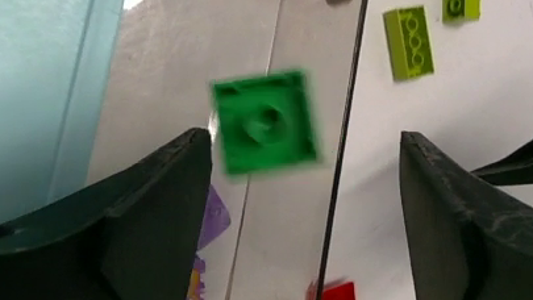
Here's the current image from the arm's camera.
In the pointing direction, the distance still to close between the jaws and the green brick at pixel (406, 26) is 25.1 cm.
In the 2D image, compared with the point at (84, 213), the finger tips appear higher.
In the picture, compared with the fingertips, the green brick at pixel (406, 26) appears higher.
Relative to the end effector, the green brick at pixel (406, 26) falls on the right.
